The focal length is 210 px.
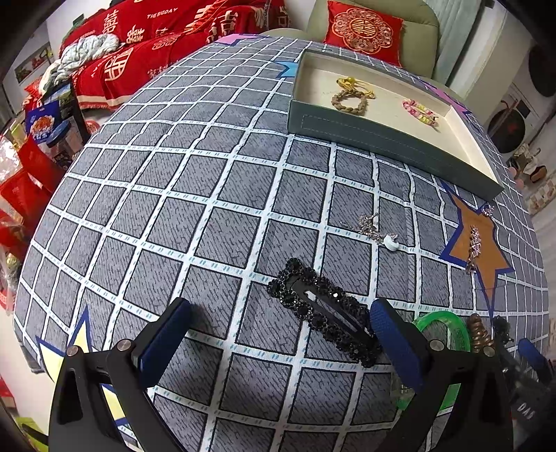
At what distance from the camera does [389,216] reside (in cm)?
15.1

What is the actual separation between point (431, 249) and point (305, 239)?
10.7cm

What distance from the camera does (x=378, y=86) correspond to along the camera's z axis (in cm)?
26.2

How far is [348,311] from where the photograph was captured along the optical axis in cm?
11.8

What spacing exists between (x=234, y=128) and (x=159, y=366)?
190mm

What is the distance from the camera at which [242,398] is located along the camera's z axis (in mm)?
92

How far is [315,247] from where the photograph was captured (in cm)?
13.5

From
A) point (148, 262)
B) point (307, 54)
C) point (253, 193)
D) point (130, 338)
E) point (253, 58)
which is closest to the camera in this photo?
point (130, 338)

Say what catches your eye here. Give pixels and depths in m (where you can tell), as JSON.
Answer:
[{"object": "braided bracelet", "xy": [349, 101]}, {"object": "black beaded hair clip", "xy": [323, 311], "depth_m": 0.117}, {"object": "grey jewelry tray", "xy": [375, 129], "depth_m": 0.157}, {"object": "pink bracelet", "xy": [420, 116]}, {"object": "white bead", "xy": [391, 244], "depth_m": 0.137}]

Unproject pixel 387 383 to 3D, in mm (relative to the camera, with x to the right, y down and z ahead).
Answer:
(67, 92, 100)

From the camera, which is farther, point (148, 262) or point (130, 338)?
point (148, 262)

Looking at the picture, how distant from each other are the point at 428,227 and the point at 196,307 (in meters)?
0.186

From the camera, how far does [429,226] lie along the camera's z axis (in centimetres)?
15.3

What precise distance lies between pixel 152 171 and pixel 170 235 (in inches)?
2.64

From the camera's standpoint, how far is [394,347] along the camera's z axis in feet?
0.250

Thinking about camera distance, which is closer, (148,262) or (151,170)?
(148,262)

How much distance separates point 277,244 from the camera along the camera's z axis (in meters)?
0.133

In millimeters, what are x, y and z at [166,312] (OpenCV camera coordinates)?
(-54, 36, 88)
